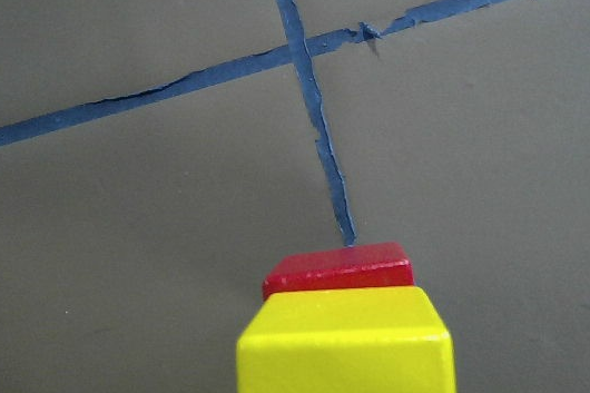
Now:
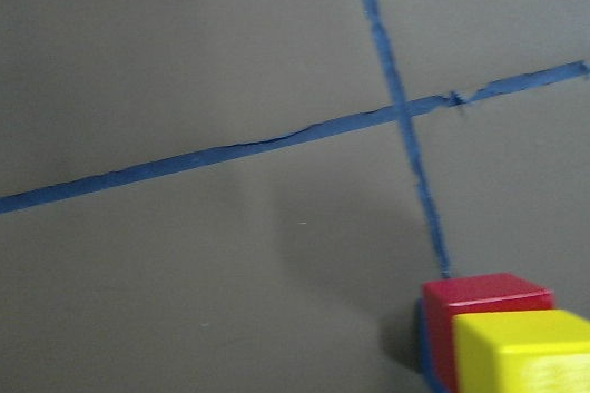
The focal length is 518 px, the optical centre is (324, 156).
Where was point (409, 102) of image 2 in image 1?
[308, 40]
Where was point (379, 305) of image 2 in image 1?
hidden
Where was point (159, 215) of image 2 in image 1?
[19, 186]
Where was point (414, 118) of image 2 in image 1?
[316, 58]
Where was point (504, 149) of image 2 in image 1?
[429, 92]
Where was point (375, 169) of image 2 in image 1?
[268, 123]
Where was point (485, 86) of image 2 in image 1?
[404, 14]
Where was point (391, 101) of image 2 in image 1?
[286, 40]
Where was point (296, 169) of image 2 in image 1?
[173, 127]
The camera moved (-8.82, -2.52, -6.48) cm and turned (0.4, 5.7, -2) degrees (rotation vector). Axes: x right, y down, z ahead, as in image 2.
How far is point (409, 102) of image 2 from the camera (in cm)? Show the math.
Match in image 1: (308, 40)
Lens distortion: small
Without the rotation = (308, 40) rotated by (-0.4, -5.7, 2) degrees = (260, 42)
Disparity in x = 260 − 409 = -149 px
Pixels from centre = 260 − 324 = -64 px
Depth = (focal length × move right − pixels from centre × move ahead) / disparity = (518 × (-8.82) − (-64) × (-6.48)) / (-149) = (-4568.76 − 414.72) / (-149) = -4983.48 / (-149) = 33.4 cm
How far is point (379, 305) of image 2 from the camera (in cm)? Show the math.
Match in image 1: hidden, so can't triangulate
Depth by eye ≈ 32.6 cm
